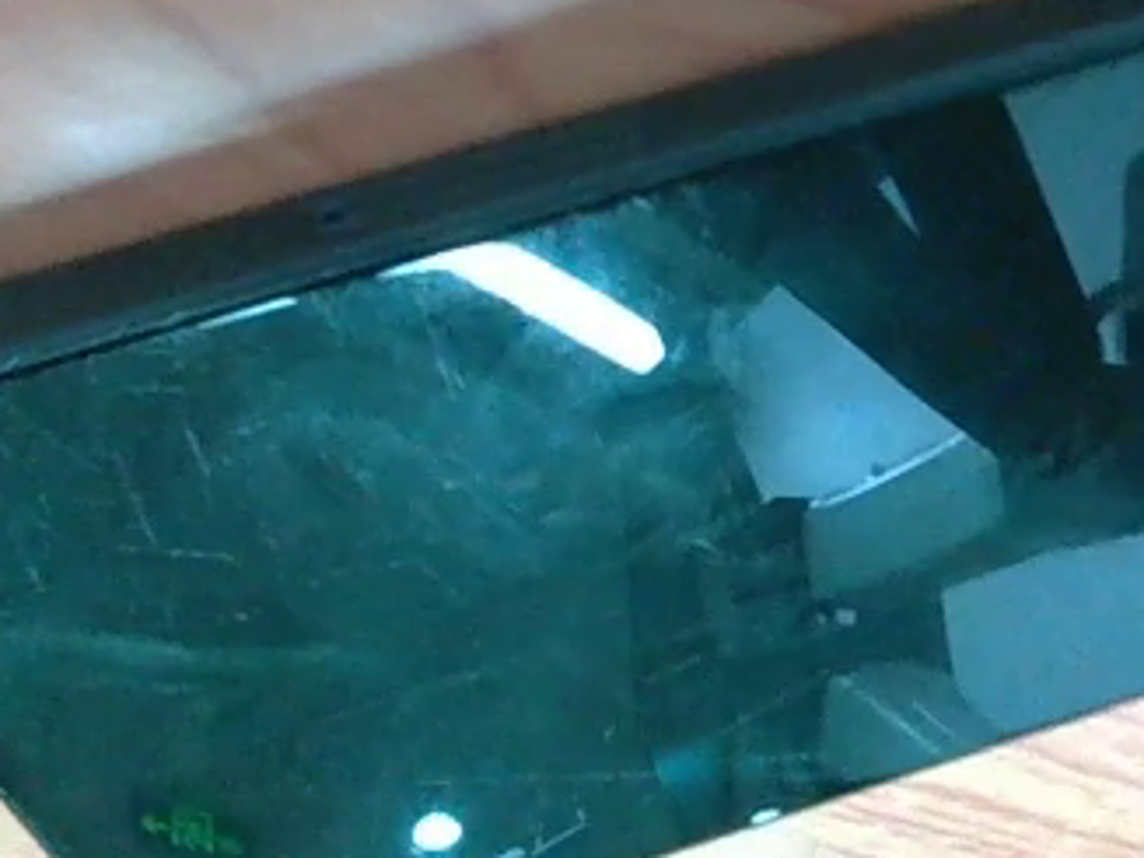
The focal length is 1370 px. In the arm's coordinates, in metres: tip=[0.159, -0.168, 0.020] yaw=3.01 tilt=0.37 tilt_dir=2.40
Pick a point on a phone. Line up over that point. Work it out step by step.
Phone: pixel (421, 548)
Spot straight below the gripper: (596, 691)
Offset right in the image ≈ -0.010 m
Offset up in the image ≈ 0.018 m
Image right, in the arm's axes = (cos(yaw), sin(yaw)) = (cos(3.01), sin(3.01)) = (-0.991, 0.131)
Image up, in the arm's axes = (-sin(yaw), cos(yaw)) = (-0.131, -0.991)
Move = offset right × image right + offset up × image up = -0.010 × (-0.991, 0.131) + 0.018 × (-0.131, -0.991) = (0.008, -0.019) m
Goal = tip + move = (0.159, -0.168) + (0.008, -0.019) = (0.167, -0.187) m
Distance to move = √(0.008² + (-0.019)²) = 0.021 m
Lined up to begin with (within 0.02 m)? 0.021 ≥ 0.02, so no
